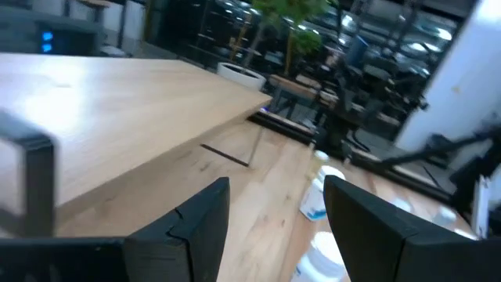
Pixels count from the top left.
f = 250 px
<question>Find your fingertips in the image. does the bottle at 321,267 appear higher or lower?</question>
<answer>lower</answer>
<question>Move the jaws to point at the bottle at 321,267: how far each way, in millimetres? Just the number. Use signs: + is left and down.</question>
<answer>[-51, 126]</answer>
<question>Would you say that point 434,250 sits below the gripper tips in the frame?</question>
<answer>yes</answer>
